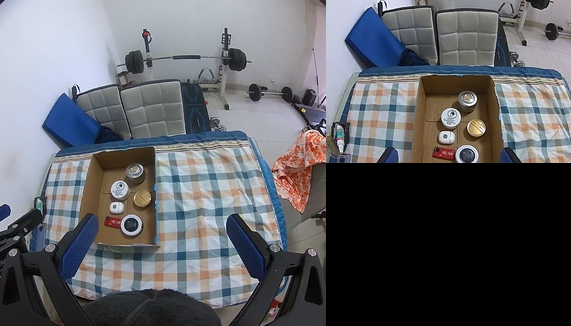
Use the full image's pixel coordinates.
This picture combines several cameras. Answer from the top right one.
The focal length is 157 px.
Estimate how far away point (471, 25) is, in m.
0.879
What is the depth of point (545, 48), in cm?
187.1
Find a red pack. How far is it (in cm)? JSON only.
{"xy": [444, 153], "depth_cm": 50.2}
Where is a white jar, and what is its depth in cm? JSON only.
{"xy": [450, 118], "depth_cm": 53.6}
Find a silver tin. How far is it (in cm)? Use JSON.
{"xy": [467, 100], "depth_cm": 54.6}
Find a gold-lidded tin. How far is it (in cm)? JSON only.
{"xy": [476, 128], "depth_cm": 52.7}
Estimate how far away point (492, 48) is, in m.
1.009
